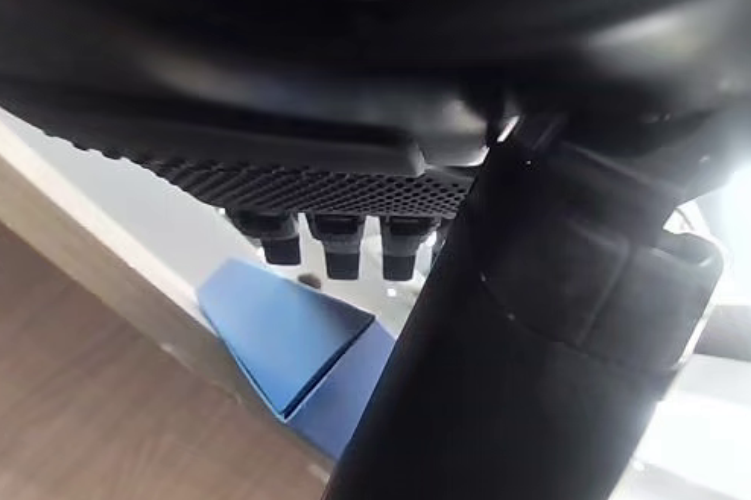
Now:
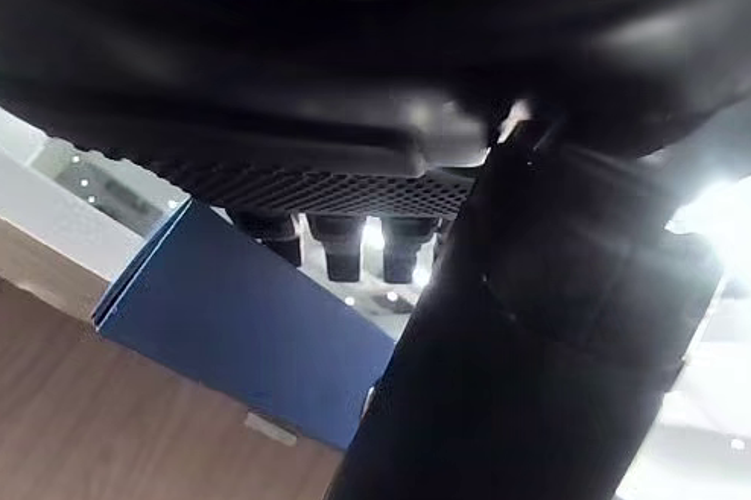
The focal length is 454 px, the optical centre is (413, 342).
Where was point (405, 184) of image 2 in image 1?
on the gripper
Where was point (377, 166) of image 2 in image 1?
on the gripper
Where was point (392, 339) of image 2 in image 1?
hidden
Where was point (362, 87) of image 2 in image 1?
on the gripper
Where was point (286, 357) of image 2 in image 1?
hidden
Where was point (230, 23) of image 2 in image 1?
on the gripper
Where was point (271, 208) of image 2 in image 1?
on the gripper
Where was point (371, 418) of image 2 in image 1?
on the gripper
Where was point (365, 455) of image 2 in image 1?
on the gripper
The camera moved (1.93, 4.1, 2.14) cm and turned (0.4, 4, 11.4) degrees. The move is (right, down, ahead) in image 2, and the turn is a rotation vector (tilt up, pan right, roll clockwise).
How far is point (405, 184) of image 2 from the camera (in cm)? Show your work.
Same point in image 1: it moves with the camera, so can't triangulate
Depth by eye ≈ 8.0 cm
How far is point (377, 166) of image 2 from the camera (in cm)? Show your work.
Same point in image 1: it moves with the camera, so can't triangulate
Depth by eye ≈ 5.8 cm
